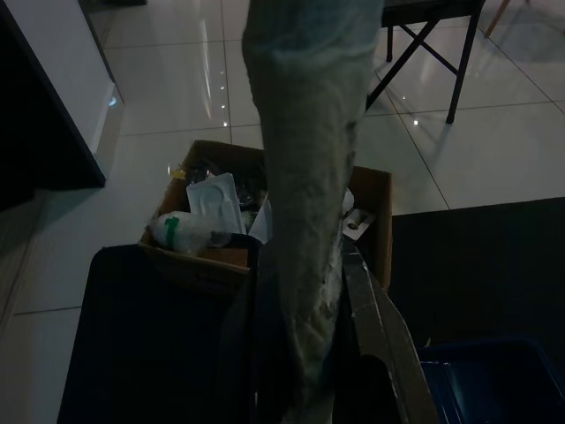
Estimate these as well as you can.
> Check: the spot at pixel (x=119, y=293) nearer than 20 inches to camera? Return a boolean.
false
> Could you estimate how far the spot at pixel (x=448, y=156) is from the camera? I need it in inches.
38.0 inches
> I'd like the distance from the camera to the spot at pixel (x=359, y=314). I need it in inches.
2.6 inches
> what is distance of the spot at pixel (x=336, y=55) to the camera
I need it in inches.
2.1 inches
> The spot at pixel (x=119, y=155) and the spot at pixel (x=26, y=42): which is further from the camera?
the spot at pixel (x=119, y=155)
